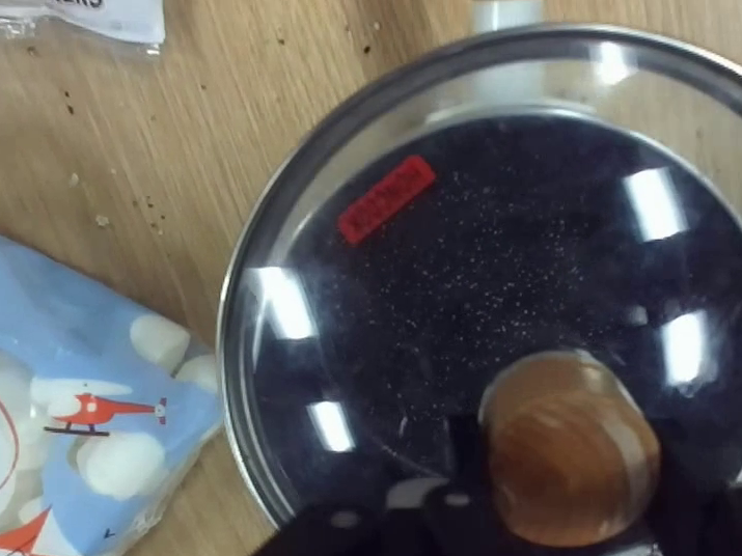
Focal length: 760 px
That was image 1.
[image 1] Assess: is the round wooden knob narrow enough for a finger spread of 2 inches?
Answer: yes
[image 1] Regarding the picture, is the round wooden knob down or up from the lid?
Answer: down
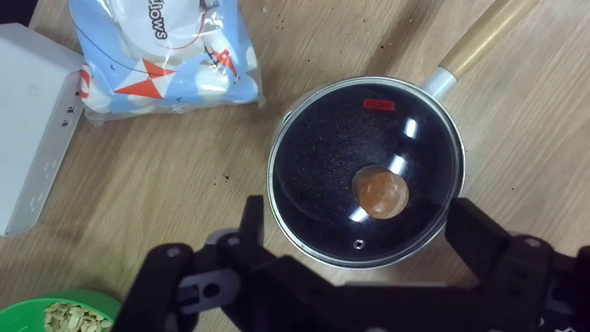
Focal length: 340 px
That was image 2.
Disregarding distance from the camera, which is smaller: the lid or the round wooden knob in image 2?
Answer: the round wooden knob
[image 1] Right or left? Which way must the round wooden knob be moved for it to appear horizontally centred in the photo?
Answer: left
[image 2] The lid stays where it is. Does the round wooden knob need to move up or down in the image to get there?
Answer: up
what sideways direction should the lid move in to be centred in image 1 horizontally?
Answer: left
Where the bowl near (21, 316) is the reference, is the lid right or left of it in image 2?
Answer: right
